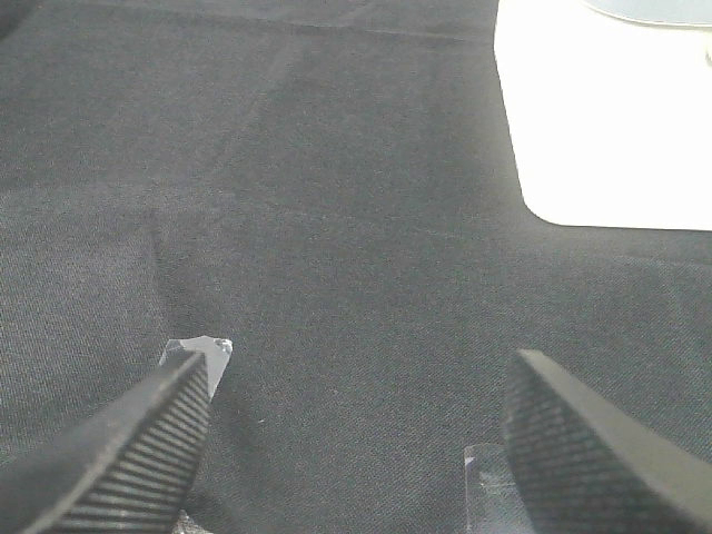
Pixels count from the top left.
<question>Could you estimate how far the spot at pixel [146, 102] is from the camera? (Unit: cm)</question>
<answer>59.2 cm</answer>
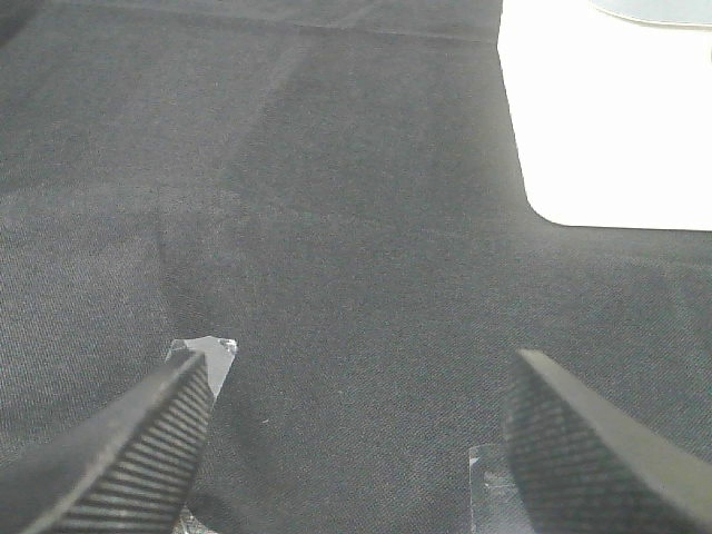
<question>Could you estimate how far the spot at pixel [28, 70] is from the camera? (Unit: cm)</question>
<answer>63.4 cm</answer>
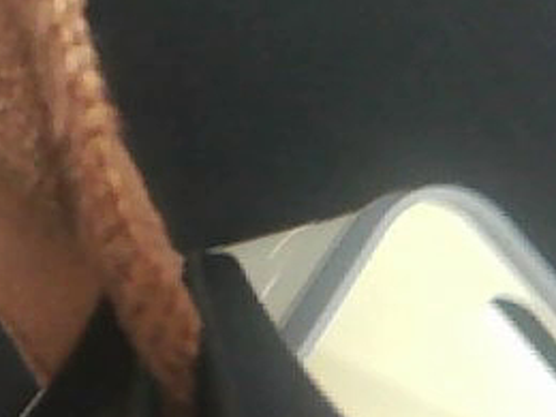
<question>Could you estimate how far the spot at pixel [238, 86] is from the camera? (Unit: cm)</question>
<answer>57.1 cm</answer>
